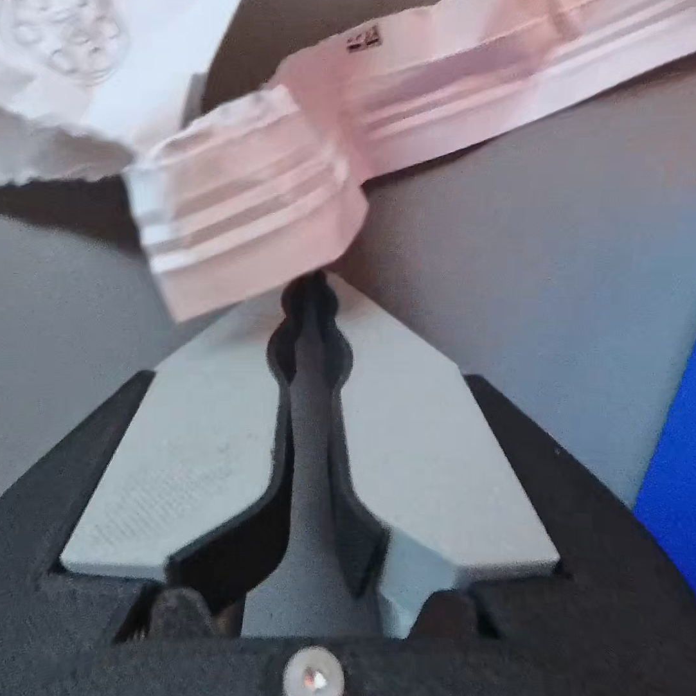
Measured point to point, the torn pinkish-white paper strip at (463, 96) and point (498, 256) are 5 cm apart.
Point (641, 273) has a depth from the camera of 16 cm.
Measured in 3D, the distance from point (305, 72) to point (668, 476) is 14 cm.
